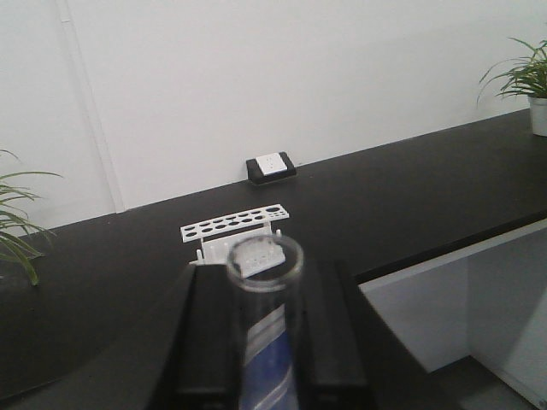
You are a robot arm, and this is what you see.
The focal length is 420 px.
**Question:** What is the true 3D distance from the surface at (x=220, y=85) to the surface at (x=233, y=56) (m)? Just the number.
**Answer:** 0.10

**Question:** The surface at (x=55, y=22) from the surface at (x=320, y=373), distance (m)? Just the number.
**Answer:** 1.30

**Question:** What depth does the camera see the surface at (x=340, y=52) at (m)? Just the number.
**Answer:** 1.45

**Question:** Seen from the camera, which is farther off, the surface at (x=220, y=85) or the surface at (x=39, y=20)?
**Answer:** surface at (x=220, y=85)

**Question:** is the camera less than 2 metres away from the surface at (x=101, y=130)
**Answer:** yes

**Question:** How far is it from the surface at (x=101, y=130) over to the surface at (x=39, y=20) (m)? Just the number.
**Answer:** 0.32

**Question:** depth of the surface at (x=55, y=22) relative to the surface at (x=320, y=373), how much more
Use m. Just the number.
**Answer:** 1.07

**Question:** More than 2 metres between the camera and the surface at (x=233, y=56)?
**Answer:** no

